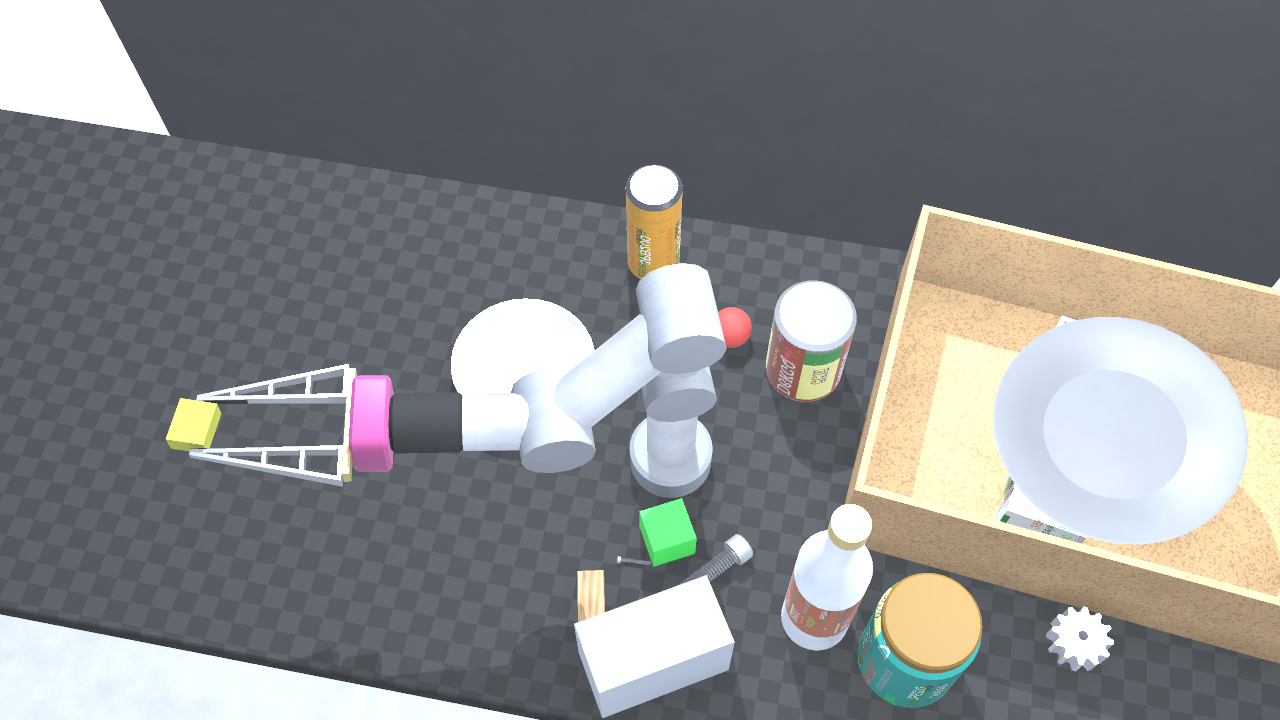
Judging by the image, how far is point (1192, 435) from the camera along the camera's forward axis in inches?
44.39

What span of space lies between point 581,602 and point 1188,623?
522mm

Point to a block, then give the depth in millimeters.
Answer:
(590, 593), 1131 millimeters

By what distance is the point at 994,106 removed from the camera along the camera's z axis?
157.2 cm

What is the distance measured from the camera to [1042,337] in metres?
1.166

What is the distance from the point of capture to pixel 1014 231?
3.916 ft

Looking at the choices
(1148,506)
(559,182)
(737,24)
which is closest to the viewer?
(1148,506)

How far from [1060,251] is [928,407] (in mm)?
189

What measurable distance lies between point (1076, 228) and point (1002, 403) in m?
0.697

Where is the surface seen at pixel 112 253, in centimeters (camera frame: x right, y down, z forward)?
(-54.3, -11.0, 132.9)

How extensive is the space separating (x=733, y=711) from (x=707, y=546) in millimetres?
150

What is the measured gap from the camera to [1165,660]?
1125mm

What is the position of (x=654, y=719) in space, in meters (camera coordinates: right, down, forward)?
(0.012, 0.307, 1.103)

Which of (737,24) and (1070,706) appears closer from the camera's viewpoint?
(1070,706)

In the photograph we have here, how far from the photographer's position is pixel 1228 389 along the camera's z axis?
1.126 metres

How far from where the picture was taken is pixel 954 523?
107.2 centimetres

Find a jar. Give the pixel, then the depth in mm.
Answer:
(919, 640), 1013 mm

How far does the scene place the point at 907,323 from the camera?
50.49 inches
